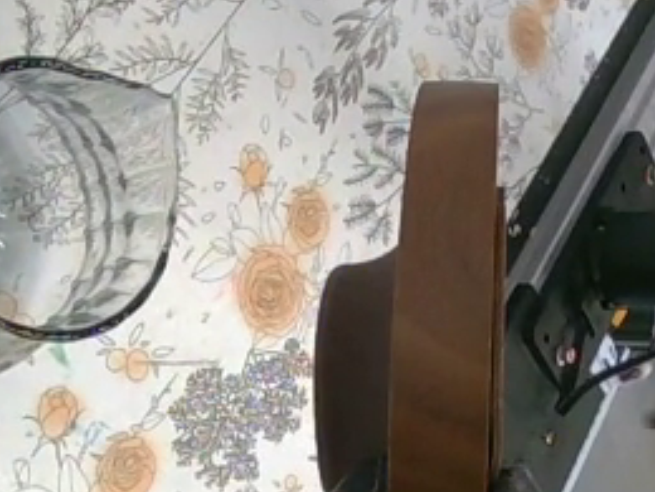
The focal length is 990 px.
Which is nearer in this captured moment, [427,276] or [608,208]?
[427,276]

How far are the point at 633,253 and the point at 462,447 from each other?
537mm

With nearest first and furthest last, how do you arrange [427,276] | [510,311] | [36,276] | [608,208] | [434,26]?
[427,276] → [36,276] → [434,26] → [510,311] → [608,208]

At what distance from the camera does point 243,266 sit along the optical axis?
448mm

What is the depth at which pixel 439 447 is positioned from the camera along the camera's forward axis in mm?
116

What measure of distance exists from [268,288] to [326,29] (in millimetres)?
130

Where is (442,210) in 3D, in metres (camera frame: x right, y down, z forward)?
(0.015, -0.004, 0.124)

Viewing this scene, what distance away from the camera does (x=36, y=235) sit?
14.76 inches

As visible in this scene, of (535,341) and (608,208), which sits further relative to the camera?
(608,208)

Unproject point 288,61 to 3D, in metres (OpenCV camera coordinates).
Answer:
(-0.017, -0.084, 0.472)

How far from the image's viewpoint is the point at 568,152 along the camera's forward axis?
644 millimetres

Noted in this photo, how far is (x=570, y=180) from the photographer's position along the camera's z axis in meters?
0.639

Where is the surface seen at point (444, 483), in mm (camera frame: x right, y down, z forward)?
(14, 29, 116)

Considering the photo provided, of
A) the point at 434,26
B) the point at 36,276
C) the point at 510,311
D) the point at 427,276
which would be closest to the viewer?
the point at 427,276

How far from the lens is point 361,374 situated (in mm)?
148

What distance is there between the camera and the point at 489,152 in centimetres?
12.8

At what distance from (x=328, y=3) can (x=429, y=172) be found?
0.380 m

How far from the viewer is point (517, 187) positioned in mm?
602

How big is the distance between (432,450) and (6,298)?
0.925 ft

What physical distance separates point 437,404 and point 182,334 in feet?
1.037

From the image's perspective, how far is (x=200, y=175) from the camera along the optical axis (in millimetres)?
434

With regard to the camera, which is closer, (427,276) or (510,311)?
(427,276)
